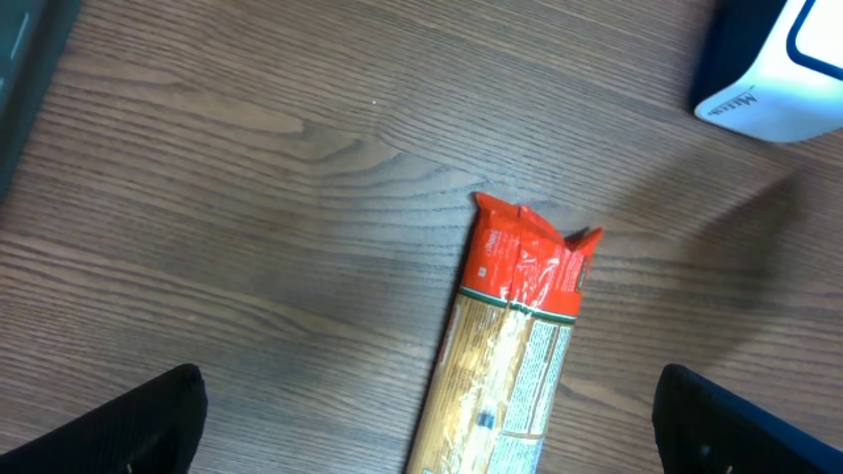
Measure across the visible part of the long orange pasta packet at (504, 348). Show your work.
Actual size ≈ 7.8 cm
Opposite edges: (447, 333), (562, 363)
Size in the image = sqrt((562 - 447)^2 + (363 - 333)^2) = 119 px
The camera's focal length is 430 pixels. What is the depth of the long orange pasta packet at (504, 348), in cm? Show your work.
Depth = focal length * actual size / size in the image = 430 * 7.8 / 119 = 28.2 cm
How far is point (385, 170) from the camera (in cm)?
29.7
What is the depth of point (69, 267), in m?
0.271
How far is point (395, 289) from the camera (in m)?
0.299
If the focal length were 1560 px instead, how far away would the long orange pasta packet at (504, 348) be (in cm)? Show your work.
Depth = focal length * actual size / size in the image = 1560 * 7.8 / 119 = 102.3 cm
